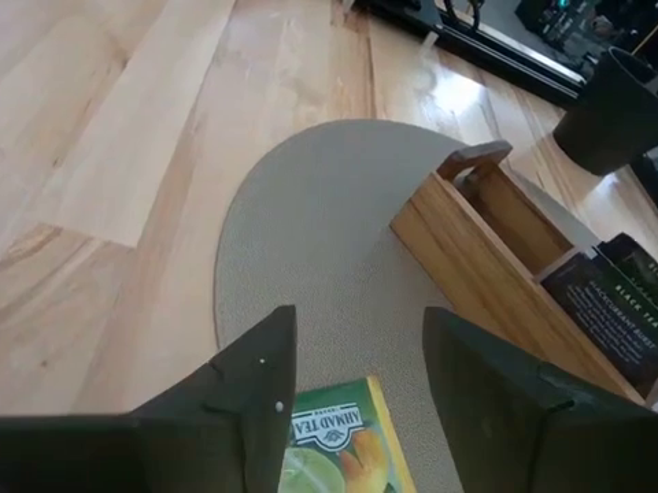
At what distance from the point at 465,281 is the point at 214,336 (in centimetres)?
14.6

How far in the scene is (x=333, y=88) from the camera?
1.220 ft

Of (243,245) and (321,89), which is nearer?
(243,245)

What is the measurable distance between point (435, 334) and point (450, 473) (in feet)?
0.445

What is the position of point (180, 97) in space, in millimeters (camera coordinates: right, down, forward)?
(-95, -94, 282)

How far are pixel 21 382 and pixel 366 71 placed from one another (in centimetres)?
36.8

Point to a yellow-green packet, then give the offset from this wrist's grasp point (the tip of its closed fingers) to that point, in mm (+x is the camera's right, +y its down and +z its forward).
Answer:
(331, 445), offset (-8, 61, 69)

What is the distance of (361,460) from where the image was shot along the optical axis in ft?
0.590

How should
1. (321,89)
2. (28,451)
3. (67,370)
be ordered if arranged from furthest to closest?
(321,89) → (67,370) → (28,451)

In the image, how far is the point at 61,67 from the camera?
0.831 ft

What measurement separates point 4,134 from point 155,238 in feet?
0.292

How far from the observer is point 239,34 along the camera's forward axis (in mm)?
361

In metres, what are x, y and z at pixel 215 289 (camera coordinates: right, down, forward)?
(-0.053, 0.020, 0.208)

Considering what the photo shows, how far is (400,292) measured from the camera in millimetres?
258

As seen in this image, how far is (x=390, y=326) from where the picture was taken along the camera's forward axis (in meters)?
0.239

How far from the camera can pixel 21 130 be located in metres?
0.216

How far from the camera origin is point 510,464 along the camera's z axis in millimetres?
70

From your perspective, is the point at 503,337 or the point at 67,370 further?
the point at 503,337
